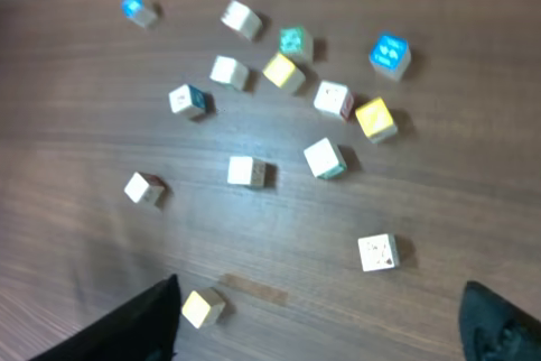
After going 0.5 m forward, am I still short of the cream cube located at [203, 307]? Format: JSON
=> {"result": false}
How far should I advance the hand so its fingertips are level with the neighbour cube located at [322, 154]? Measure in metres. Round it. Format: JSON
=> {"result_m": 0.27}
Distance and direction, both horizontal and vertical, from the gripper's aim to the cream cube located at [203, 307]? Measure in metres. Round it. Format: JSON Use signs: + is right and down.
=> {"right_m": -0.13, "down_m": 0.23}
